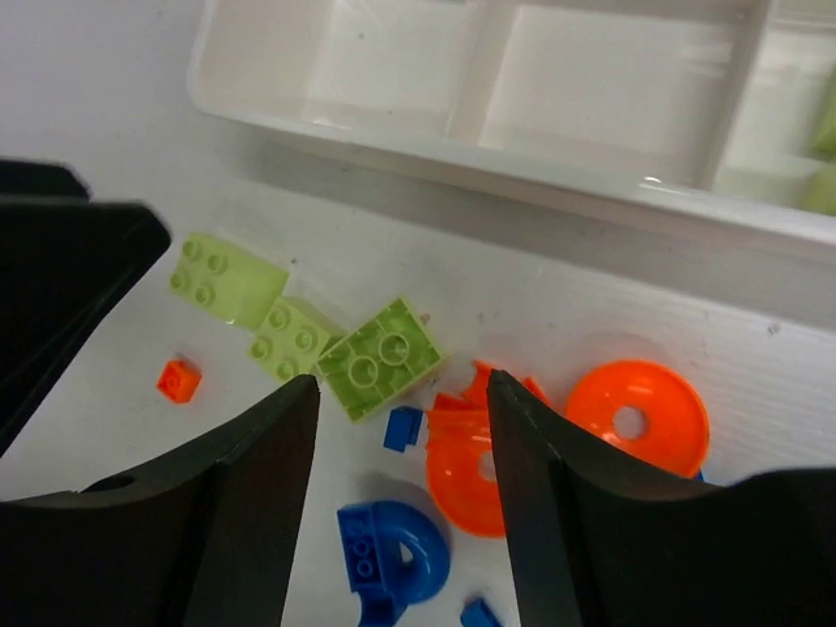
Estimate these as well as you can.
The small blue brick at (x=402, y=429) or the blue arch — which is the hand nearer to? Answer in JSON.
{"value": "small blue brick"}
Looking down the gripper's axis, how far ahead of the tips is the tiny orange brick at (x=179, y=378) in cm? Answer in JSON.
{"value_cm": 5.9}
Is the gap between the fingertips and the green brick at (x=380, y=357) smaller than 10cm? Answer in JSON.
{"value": true}
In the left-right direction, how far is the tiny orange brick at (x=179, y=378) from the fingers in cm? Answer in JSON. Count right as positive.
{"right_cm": -11.3}
